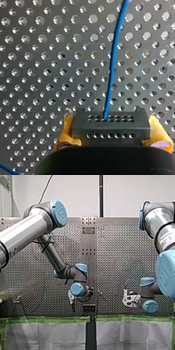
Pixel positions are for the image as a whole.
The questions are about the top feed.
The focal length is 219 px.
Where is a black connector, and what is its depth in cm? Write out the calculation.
Position in the image: (111, 136)
Opposite edges: (71, 127), (149, 127)
Size in pixels = 149 - 71 = 78 px
Actual size ≈ 4.4 cm
Distance = focal length · actual size / size in pixels = 219 · 4.4 / 78 = 12.4 cm
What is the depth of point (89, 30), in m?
0.249
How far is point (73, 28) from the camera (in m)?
0.249
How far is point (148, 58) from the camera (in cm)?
25.7
